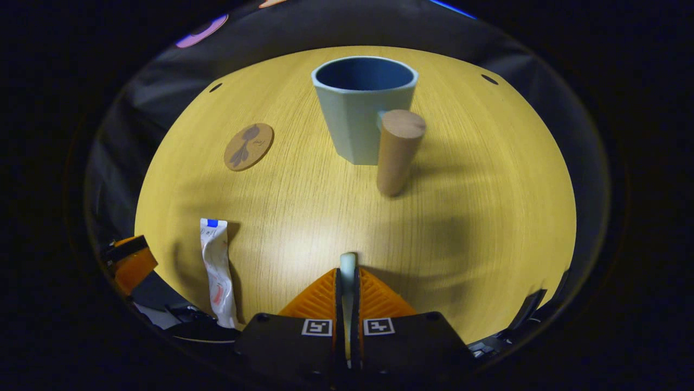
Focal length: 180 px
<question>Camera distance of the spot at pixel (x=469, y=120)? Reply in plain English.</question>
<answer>181 millimeters, roughly.</answer>
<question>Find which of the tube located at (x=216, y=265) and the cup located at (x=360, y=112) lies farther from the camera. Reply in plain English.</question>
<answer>Probably the tube.</answer>
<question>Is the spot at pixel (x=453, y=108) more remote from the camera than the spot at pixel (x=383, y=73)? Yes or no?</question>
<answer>yes</answer>
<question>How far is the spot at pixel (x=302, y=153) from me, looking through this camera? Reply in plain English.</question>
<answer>Maybe 187 millimeters.</answer>
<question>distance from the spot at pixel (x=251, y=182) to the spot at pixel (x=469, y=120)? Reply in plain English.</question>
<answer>Estimated: 310 millimeters.</answer>
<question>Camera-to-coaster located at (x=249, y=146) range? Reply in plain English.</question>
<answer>I'd say 197 millimeters.</answer>
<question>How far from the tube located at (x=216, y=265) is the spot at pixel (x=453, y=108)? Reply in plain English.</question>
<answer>383 millimeters</answer>
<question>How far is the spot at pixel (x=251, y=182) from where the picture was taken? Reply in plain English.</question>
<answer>About 183 millimeters.</answer>
